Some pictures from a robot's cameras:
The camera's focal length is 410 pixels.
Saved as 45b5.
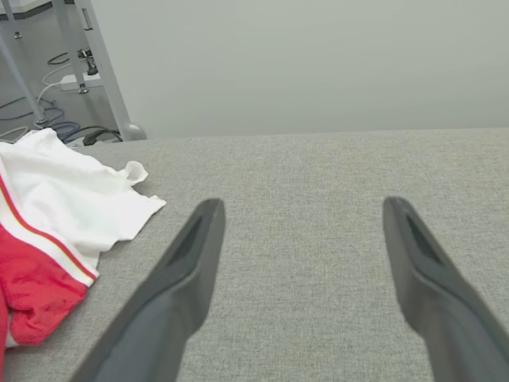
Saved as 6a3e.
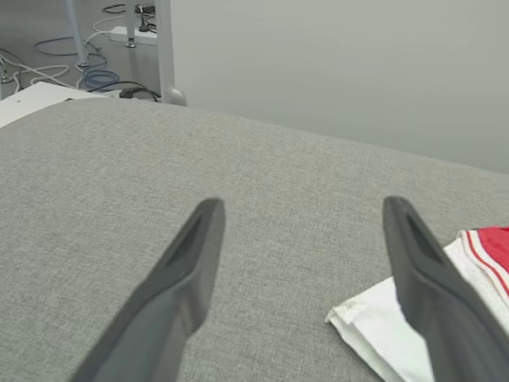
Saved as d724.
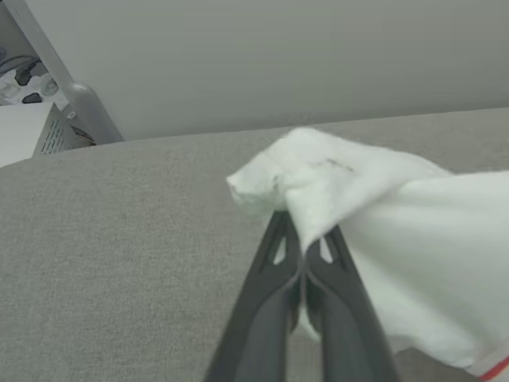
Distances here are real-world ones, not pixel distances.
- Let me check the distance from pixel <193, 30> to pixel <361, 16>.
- 21.9 cm
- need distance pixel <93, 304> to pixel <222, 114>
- 42.4 cm
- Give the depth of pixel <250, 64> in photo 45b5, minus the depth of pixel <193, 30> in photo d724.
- 12.8 cm
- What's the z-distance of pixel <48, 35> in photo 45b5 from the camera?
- 234.7 cm
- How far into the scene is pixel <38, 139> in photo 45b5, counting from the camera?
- 34.5 cm
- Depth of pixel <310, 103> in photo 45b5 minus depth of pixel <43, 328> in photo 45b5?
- 42.6 cm
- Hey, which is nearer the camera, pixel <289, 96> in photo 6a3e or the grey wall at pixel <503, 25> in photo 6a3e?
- the grey wall at pixel <503, 25> in photo 6a3e
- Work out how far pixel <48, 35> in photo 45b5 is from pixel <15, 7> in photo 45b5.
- 59.1 cm
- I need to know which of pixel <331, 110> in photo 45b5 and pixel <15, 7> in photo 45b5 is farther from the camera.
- pixel <15, 7> in photo 45b5
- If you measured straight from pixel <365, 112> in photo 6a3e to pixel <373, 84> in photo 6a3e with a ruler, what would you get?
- 4.9 cm
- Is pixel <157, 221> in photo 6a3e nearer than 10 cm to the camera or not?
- no
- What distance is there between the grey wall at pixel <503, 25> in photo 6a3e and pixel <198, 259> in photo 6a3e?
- 57.9 cm
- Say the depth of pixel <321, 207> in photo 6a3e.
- 31.2 cm
